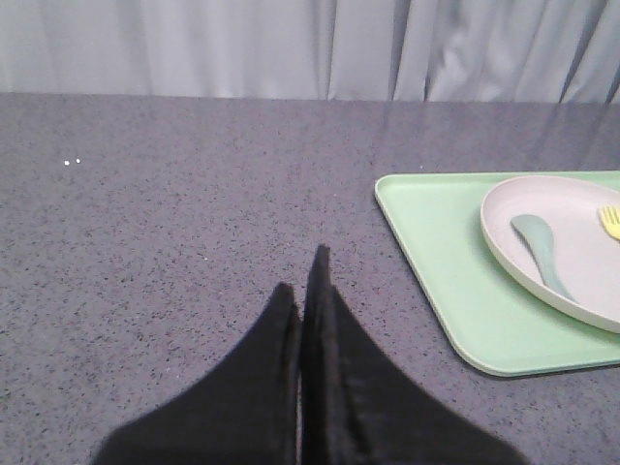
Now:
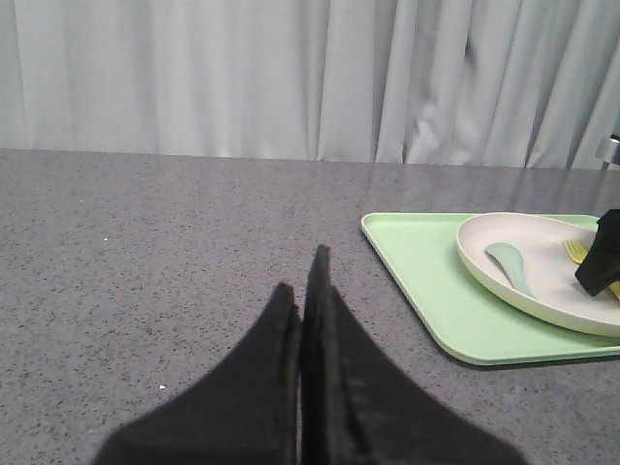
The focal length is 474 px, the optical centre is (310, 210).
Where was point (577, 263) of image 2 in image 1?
[614, 239]
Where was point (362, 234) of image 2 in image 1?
[376, 202]
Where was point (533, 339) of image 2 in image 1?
[558, 340]
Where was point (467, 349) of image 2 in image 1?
[485, 355]
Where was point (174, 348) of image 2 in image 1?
[167, 358]
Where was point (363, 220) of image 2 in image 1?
[377, 185]
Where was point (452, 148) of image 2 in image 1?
[481, 82]
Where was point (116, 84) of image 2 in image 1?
[98, 17]
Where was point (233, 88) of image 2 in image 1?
[232, 18]
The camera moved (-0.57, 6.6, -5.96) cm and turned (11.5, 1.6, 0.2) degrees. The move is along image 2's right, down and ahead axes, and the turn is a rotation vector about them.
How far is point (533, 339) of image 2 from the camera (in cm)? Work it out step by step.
Match in image 1: (558, 340)
Lens distortion: small
Without the rotation = (558, 340) rotated by (-11.5, -1.6, -0.2) degrees = (561, 446)
Parallax in y = 446 − 339 = 107 px
Pixels from centre = 446 − 210 = 236 px
Depth = (focal length × move down − pixels from centre × move ahead) ÷ parallax = (474 × 6.6 − 236 × (-5.96)) ÷ 107 = (3128.4 − (-1406.56)) ÷ 107 = 4534.96 ÷ 107 = 42.4 cm
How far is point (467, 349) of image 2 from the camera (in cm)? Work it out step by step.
Match in image 1: (485, 355)
Lens distortion: small
Without the rotation = (485, 355) rotated by (-11.5, -1.6, -0.2) degrees = (485, 465)
Parallax in y = 465 − 349 = 116 px
Pixels from centre = 465 − 210 = 255 px
Depth = (focal length × move down − pixels from centre × move ahead) ÷ parallax = (474 × 6.6 − 255 × (-5.96)) ÷ 116 = (3128.4 − (-1519.8)) ÷ 116 = 4648.2 ÷ 116 = 40.1 cm
